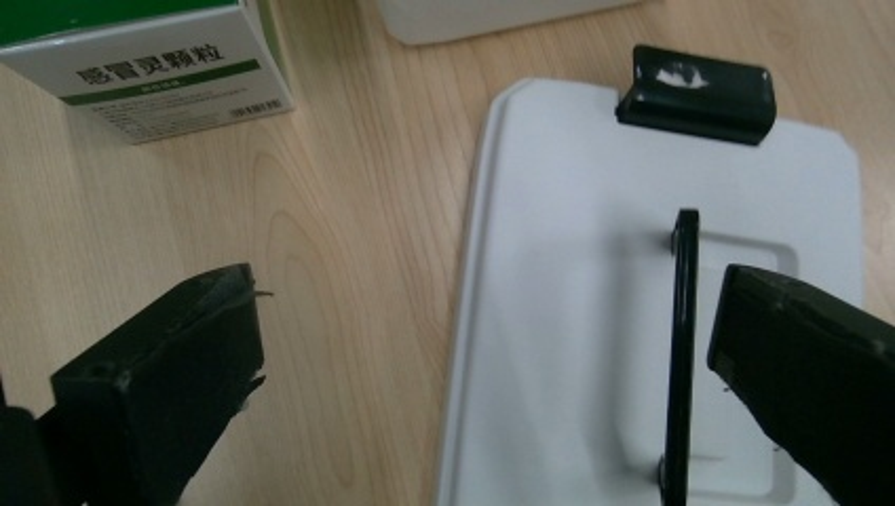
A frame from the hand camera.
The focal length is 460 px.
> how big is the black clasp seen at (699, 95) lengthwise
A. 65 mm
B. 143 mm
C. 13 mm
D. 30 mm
A
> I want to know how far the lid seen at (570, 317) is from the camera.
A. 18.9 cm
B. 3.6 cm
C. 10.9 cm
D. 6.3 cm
A
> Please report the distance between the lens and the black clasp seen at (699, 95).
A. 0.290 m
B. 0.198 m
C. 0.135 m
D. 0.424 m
B
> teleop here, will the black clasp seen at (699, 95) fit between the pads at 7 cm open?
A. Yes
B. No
A
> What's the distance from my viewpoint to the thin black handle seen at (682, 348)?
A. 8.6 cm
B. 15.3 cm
B
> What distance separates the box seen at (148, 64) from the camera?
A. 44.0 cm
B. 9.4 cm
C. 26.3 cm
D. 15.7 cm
D
